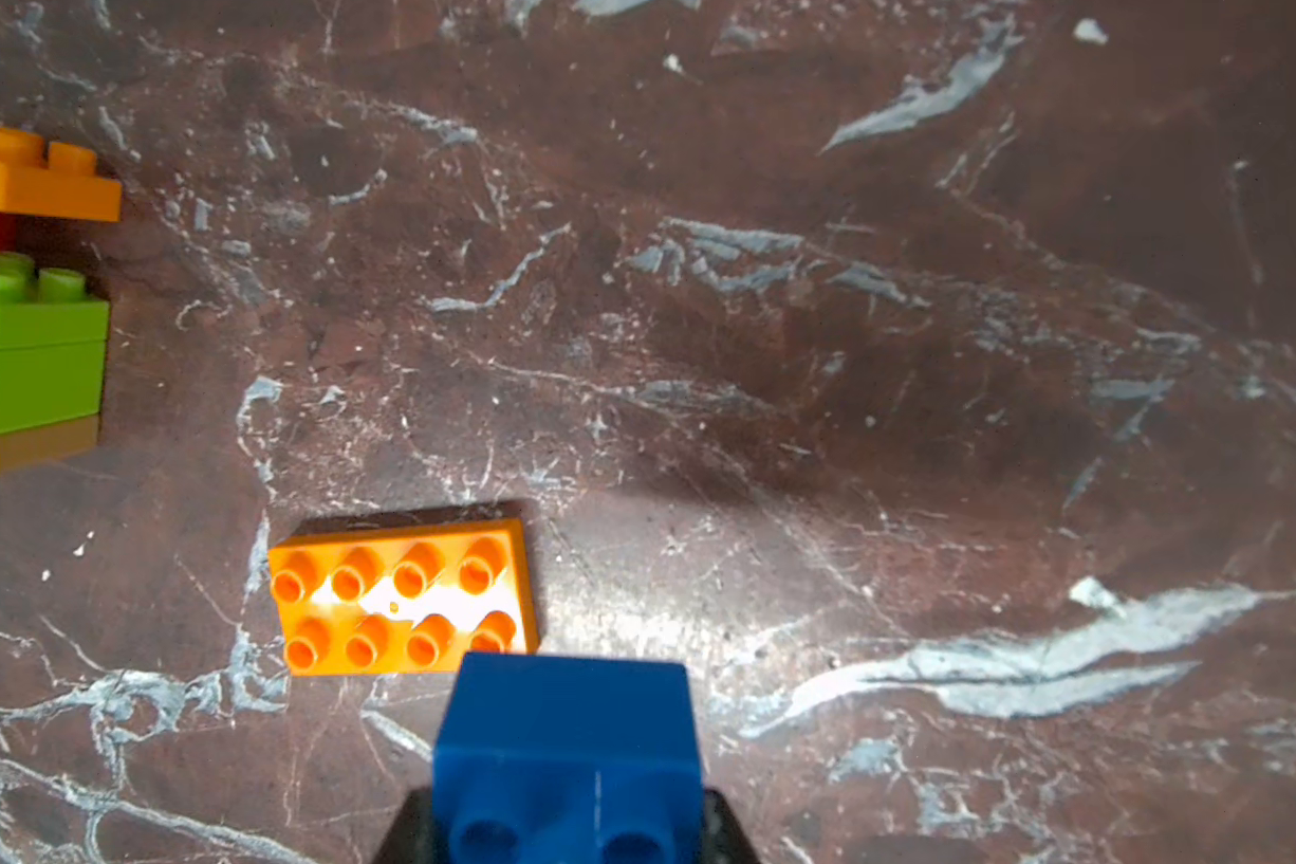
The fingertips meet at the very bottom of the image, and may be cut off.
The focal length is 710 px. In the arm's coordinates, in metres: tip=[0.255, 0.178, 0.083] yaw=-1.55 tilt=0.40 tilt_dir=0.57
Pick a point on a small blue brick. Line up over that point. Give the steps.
Small blue brick: pixel (565, 784)
Where the gripper would land: (563, 824)
Error right in the image ≈ 0.002 m
Error up in the image ≈ 0.012 m
Image right, in the arm's axes = (cos(yaw), sin(yaw)) = (cos(-1.55), sin(-1.55)) = (0.021, -1.000)
Image up, in the arm's axes = (-sin(yaw), cos(yaw)) = (1.000, 0.021)
Move = error right × image right + error up × image up = 0.002 × (0.021, -1.000) + 0.012 × (1.000, 0.021) = (0.012, -0.002) m
Target = tip + move = (0.255, 0.178) + (0.012, -0.002) = (0.267, 0.176) m
Length of the move = √(0.012² + (-0.002)²) = 0.012 m
Lined up already (within 0.02 m)? 0.012 < 0.02, so yes
